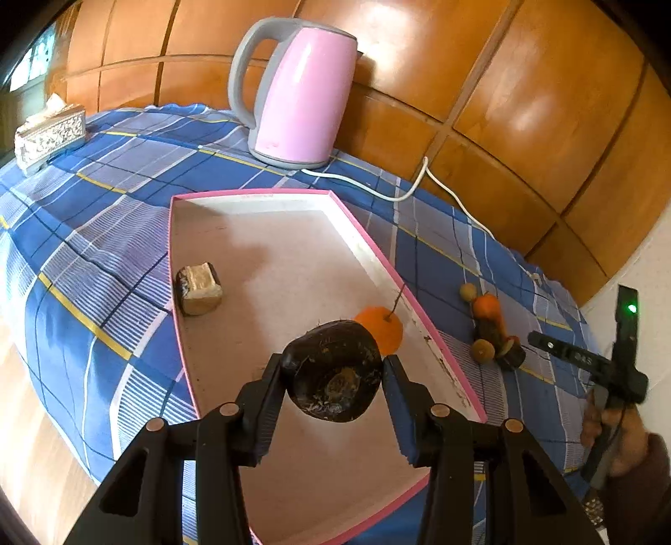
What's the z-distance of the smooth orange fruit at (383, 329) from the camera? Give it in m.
0.183 metres

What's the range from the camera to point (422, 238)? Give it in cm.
37.0 centimetres

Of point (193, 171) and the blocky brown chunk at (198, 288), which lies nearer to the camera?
the blocky brown chunk at (198, 288)

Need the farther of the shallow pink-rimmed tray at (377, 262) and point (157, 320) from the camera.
the shallow pink-rimmed tray at (377, 262)

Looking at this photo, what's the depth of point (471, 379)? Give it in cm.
23.2 centimetres

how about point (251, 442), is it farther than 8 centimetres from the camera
no

